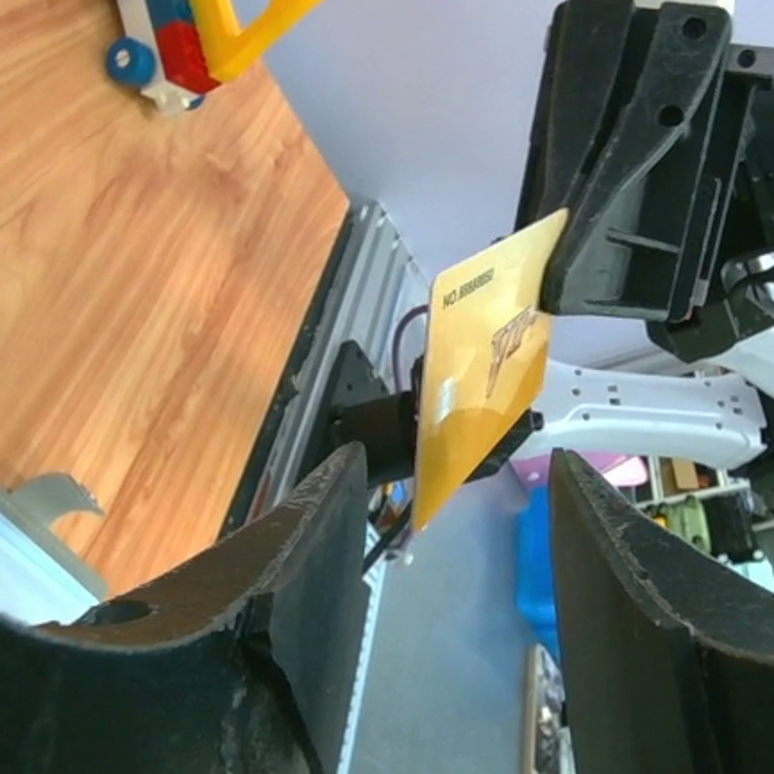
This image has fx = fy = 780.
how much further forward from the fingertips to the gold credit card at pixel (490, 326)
The forward offset of the gold credit card at pixel (490, 326) from the gripper's fingertips along the gripper's pointing direction is 0.042 metres.

